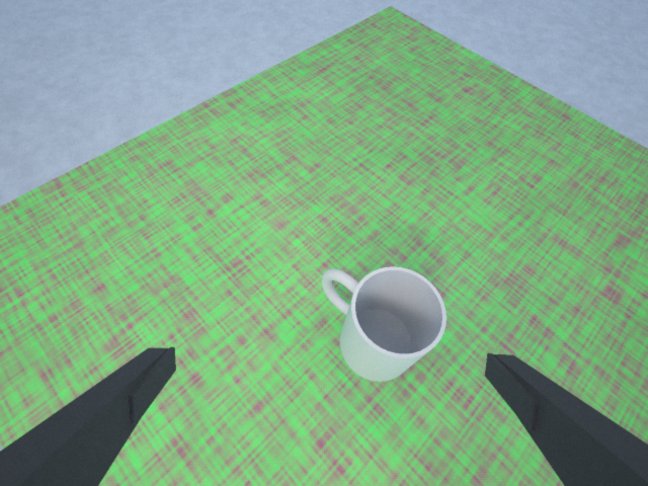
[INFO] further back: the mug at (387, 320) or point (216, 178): Point (216, 178)
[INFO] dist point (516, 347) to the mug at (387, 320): 13 cm
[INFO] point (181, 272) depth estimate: 39 cm
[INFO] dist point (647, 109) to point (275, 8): 208 cm
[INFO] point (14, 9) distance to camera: 199 cm
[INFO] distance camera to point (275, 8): 214 cm
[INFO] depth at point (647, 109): 185 cm
